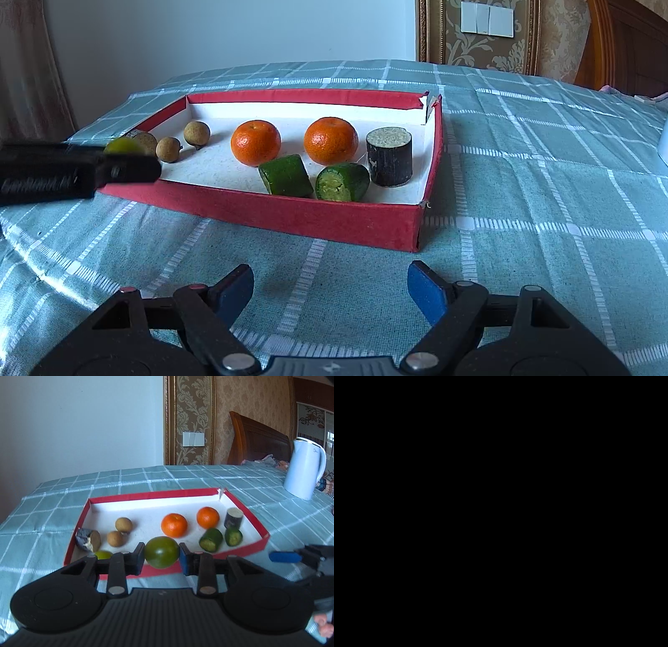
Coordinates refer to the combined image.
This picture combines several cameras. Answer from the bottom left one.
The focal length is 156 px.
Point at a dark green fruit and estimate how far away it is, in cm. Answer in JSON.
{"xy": [162, 552], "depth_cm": 13.1}
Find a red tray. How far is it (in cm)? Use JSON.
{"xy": [258, 525], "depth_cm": 24.7}
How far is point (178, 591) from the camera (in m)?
0.060
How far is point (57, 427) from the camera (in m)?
0.566
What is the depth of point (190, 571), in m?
0.101
